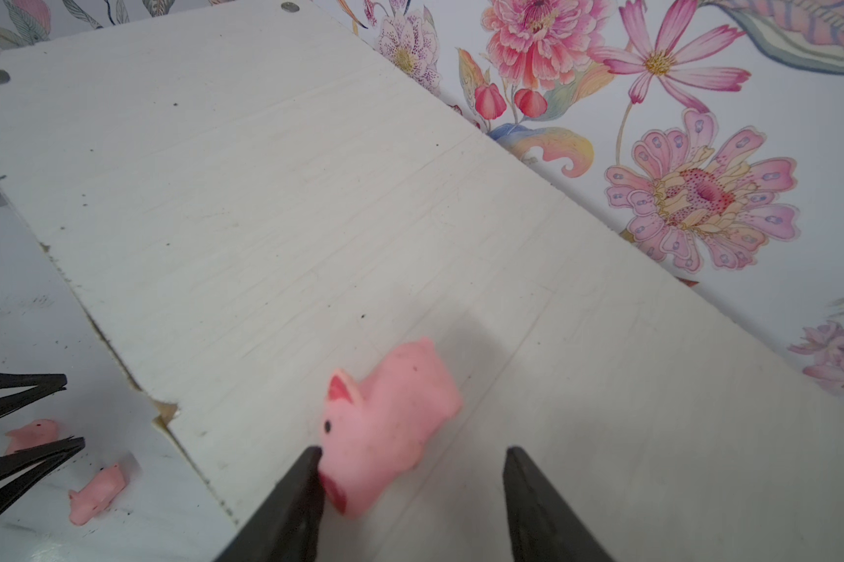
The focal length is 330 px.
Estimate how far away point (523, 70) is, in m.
0.354
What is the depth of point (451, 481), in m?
0.105
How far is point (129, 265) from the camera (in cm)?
12.0
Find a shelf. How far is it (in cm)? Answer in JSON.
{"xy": [260, 203], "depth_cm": 14.4}
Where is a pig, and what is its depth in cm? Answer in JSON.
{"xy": [386, 423], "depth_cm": 8.2}
